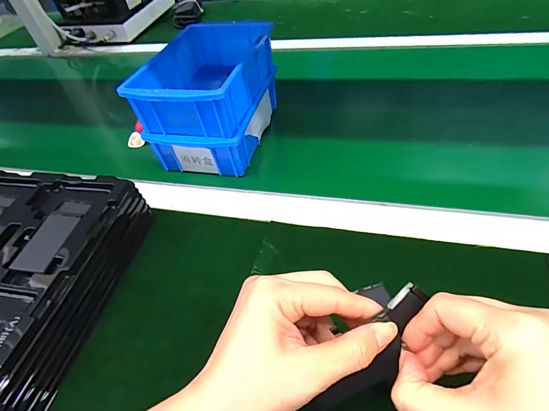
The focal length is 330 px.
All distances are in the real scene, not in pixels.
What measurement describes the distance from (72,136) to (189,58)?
464 mm

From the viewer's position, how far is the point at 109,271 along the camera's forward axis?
332 mm

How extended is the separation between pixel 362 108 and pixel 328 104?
5.4 cm

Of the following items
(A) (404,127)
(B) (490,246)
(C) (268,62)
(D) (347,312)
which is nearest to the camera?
(D) (347,312)

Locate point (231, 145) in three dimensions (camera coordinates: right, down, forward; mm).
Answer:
(-51, -72, 398)

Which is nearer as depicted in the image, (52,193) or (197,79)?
(52,193)

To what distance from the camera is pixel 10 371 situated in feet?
0.790

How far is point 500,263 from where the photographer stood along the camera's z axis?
1.005ft

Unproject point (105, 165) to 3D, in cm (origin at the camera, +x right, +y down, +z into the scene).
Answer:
(-45.5, -10.8, 89.8)

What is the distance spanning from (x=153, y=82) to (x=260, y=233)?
9.80 inches

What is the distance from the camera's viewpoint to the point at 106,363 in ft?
0.949

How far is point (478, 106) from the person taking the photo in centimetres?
48.3

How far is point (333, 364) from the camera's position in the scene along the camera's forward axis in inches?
6.80

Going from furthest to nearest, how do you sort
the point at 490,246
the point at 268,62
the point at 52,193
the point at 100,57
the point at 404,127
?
the point at 100,57 > the point at 404,127 > the point at 268,62 > the point at 52,193 > the point at 490,246

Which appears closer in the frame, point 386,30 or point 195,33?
point 195,33

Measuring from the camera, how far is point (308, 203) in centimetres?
38.9

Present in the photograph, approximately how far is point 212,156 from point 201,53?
0.206m

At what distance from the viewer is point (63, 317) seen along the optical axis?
11.04 inches

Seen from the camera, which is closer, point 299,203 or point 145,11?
point 299,203

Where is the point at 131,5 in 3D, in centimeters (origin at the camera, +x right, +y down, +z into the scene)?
(-33.7, -47.3, 78.5)

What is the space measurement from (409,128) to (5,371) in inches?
21.78

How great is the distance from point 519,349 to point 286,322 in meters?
0.107

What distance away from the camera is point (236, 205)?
39.8 centimetres
